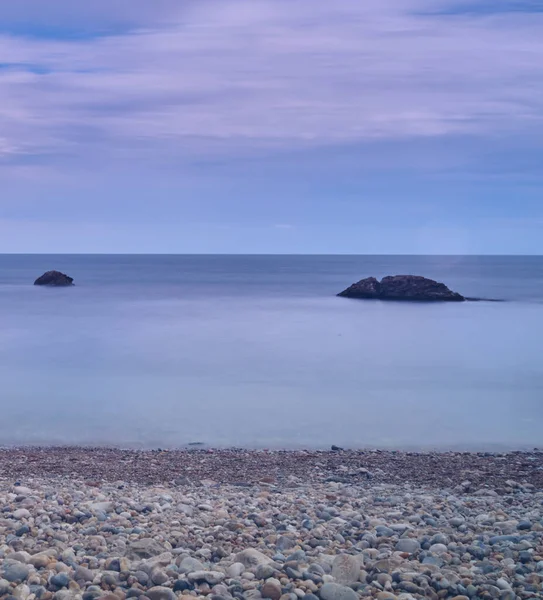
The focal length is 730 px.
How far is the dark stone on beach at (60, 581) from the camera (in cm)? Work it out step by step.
Endpoints: (49, 580), (69, 580)
True size ≈ 11.6 cm
Size in pixels = 69 - 49 = 20 px
Depth = focal length * true size / size in pixels = 730 * 11.6 / 20 = 423.4 cm
